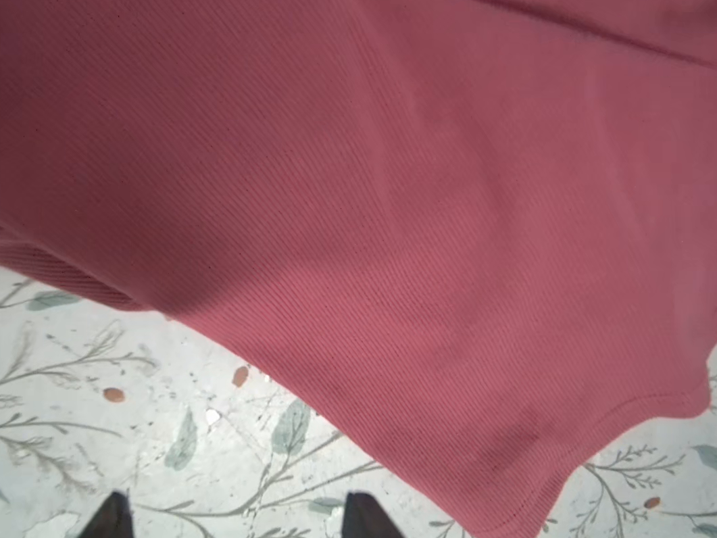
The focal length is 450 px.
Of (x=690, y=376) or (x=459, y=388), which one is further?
(x=690, y=376)

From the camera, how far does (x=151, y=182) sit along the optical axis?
0.144m

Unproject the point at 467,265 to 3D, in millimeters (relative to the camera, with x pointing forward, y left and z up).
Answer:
(189, -39, 1)

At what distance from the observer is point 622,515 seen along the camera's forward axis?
242mm

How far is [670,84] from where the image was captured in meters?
0.205

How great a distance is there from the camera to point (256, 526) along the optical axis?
185mm

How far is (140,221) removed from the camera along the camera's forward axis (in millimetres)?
145

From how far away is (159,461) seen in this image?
0.547 feet

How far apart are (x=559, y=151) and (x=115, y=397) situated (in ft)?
0.619

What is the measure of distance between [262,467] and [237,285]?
7.3 centimetres

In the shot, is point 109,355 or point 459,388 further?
point 459,388

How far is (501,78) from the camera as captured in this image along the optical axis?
180 mm

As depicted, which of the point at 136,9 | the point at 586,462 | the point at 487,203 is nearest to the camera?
the point at 136,9

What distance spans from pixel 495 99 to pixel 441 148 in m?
0.026

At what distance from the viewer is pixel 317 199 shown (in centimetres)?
16.1

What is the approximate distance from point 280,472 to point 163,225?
10.5cm

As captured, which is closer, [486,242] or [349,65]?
[349,65]

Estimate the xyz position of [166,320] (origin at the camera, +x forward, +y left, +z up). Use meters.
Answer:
(0.158, 0.071, -0.018)

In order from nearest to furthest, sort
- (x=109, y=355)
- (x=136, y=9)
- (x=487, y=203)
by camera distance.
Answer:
(x=136, y=9) < (x=109, y=355) < (x=487, y=203)

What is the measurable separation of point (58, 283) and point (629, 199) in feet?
0.719

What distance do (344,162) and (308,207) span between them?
0.064 ft

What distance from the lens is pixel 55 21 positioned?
0.126m

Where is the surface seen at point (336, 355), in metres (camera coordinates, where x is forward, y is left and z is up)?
(0.179, 0.010, -0.031)
